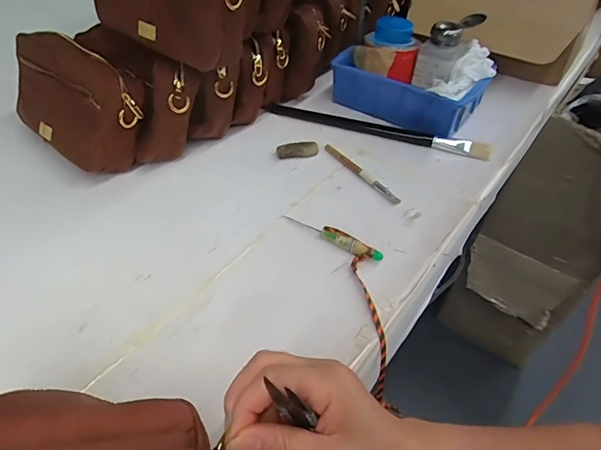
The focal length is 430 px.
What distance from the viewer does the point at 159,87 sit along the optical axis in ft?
1.60

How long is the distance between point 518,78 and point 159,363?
70.8 cm

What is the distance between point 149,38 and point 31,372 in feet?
1.17

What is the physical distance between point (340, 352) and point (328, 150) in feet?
0.93

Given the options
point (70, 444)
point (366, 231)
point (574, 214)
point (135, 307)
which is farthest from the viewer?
point (574, 214)

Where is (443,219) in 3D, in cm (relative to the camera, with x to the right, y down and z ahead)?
(15.7, -0.6, 47.2)

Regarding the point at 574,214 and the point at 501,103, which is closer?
the point at 501,103

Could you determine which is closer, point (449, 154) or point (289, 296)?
point (289, 296)

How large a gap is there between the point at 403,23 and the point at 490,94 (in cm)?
22.3

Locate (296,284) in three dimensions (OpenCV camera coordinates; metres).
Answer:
(-0.004, 0.056, 0.410)

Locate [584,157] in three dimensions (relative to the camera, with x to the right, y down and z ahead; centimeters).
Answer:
(49.0, -11.7, 74.1)

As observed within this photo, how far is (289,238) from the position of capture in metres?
0.45

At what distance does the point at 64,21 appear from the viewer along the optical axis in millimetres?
804

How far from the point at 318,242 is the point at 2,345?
0.972ft

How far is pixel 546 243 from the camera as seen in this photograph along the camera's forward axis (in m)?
0.91

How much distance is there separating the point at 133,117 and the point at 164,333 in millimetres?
249

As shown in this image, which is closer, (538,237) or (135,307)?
(135,307)

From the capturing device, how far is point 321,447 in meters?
0.24

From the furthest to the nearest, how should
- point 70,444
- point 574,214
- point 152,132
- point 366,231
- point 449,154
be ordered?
1. point 574,214
2. point 449,154
3. point 152,132
4. point 366,231
5. point 70,444

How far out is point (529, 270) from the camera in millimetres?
963

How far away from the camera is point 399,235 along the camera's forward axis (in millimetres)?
452

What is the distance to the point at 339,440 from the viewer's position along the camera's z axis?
0.793 feet

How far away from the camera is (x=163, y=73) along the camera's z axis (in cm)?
48.8
